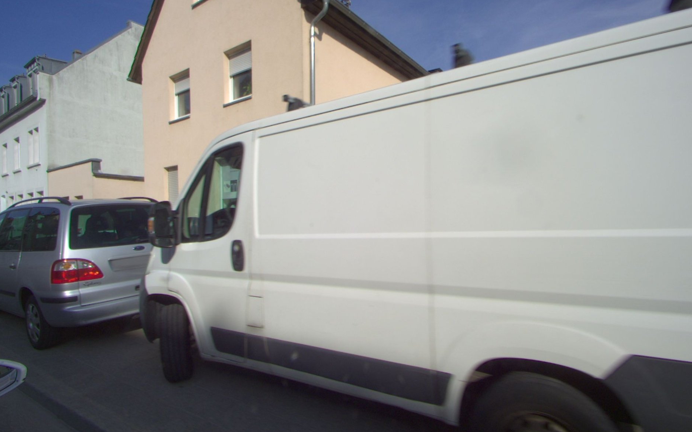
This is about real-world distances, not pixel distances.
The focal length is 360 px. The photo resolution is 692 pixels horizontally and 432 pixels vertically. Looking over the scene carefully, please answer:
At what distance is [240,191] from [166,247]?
0.90m

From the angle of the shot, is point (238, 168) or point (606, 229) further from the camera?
point (238, 168)

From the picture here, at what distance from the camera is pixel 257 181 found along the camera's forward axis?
2.60 meters

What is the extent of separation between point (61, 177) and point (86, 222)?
17288mm

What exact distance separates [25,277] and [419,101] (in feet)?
15.9

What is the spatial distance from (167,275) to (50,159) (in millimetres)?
20657

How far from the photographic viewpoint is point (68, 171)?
17.0 m

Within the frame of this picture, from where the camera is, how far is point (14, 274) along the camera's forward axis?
14.3 ft

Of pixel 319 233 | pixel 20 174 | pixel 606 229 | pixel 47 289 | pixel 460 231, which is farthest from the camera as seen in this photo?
pixel 20 174

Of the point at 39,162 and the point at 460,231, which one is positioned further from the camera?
the point at 39,162

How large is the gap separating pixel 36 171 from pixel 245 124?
76.6ft

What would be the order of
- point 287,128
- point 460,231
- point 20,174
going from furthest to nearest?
point 20,174
point 287,128
point 460,231

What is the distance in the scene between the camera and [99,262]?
414cm

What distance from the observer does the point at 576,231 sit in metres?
1.53

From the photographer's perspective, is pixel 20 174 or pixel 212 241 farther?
pixel 20 174

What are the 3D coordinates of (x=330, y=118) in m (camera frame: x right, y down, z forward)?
(-0.10, -0.58, 2.29)

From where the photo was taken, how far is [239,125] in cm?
272

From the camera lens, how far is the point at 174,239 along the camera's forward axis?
3.08 meters

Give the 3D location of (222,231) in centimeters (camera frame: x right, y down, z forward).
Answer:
(-93, 11, 275)

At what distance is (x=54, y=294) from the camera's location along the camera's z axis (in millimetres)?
3906

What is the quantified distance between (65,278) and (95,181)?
13796 millimetres

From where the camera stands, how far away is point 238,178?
2.71m

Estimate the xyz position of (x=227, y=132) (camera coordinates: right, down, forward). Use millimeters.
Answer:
(-907, -615, 2811)
